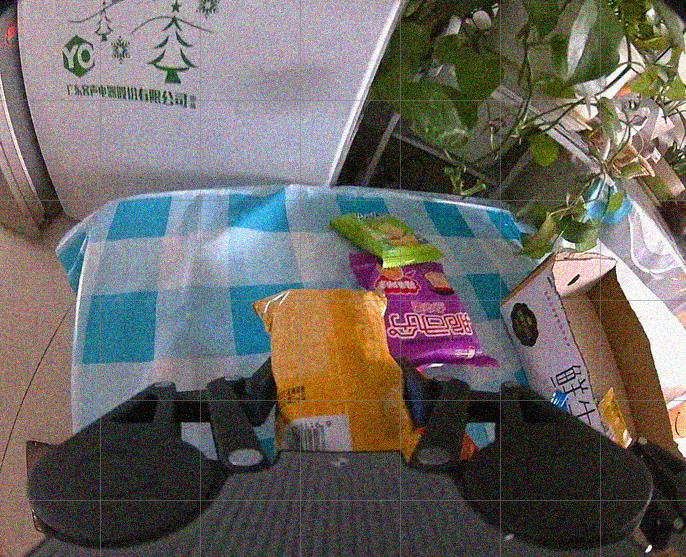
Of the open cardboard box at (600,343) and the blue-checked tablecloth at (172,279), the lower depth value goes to the blue-checked tablecloth.
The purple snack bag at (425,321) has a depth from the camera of 21 cm.
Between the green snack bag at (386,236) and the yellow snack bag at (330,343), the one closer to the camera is the yellow snack bag.
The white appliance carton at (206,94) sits 25 cm from the camera.
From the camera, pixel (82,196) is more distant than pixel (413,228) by 8 cm.
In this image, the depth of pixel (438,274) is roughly 25 cm.
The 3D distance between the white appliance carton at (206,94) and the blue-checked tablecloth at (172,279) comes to 18 cm.
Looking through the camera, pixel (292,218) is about 28 cm away.
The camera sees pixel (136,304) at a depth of 19 cm.
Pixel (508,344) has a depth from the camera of 27 cm.
